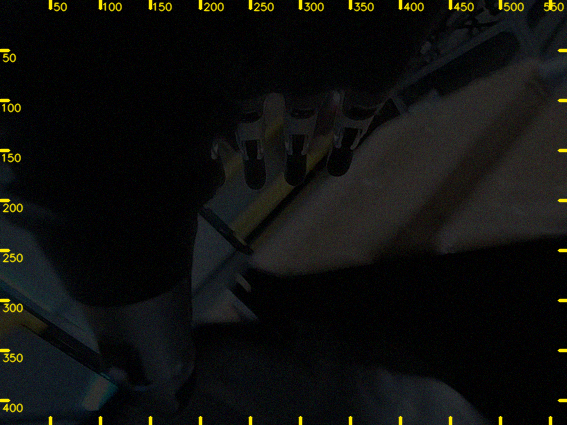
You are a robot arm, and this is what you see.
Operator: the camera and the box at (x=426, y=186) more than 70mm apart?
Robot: yes
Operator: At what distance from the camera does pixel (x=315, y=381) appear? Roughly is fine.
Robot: about 129mm
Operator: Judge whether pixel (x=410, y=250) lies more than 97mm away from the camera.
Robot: yes
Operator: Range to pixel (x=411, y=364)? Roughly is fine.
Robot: about 112mm
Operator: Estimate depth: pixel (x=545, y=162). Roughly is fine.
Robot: about 137mm
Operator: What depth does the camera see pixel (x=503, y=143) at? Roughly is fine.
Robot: about 167mm
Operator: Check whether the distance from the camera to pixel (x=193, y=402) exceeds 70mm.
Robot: yes
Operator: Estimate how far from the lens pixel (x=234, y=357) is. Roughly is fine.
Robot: about 158mm
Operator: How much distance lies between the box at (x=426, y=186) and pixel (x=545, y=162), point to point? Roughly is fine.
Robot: about 56mm
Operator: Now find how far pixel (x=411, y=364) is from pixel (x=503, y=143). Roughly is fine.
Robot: about 149mm
